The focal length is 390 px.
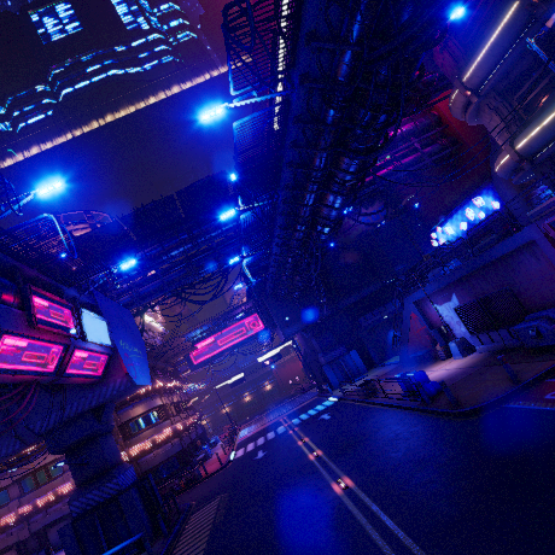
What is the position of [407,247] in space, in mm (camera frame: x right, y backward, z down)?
(14533, -44899, -3249)

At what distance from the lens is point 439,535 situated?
8189 mm

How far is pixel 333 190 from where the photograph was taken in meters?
19.5

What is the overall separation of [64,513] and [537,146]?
4280 centimetres

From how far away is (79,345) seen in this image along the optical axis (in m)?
16.3

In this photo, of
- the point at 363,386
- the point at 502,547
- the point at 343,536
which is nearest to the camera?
the point at 502,547

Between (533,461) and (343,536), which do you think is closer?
(533,461)

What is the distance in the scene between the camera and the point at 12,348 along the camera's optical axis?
12.0m

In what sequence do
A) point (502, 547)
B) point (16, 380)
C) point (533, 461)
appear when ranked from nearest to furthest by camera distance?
1. point (502, 547)
2. point (533, 461)
3. point (16, 380)

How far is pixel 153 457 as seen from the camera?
111 feet

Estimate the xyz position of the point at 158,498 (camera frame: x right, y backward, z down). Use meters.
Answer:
(-7.07, -22.07, 13.12)

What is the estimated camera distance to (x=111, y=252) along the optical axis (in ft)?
100.0

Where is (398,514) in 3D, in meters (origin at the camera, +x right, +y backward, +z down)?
(3.04, -9.83, 6.02)

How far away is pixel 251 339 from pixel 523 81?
4834cm

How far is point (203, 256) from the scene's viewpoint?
3252cm

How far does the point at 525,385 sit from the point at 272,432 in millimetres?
26079

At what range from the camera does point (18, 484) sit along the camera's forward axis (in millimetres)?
32511

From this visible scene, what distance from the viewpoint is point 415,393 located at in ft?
67.6

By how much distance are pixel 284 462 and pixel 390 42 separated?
20157 mm

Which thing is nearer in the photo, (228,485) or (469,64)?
(469,64)

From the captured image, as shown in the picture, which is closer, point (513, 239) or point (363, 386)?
point (513, 239)

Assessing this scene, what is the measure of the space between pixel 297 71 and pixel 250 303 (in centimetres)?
4912

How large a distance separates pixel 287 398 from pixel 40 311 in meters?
56.7
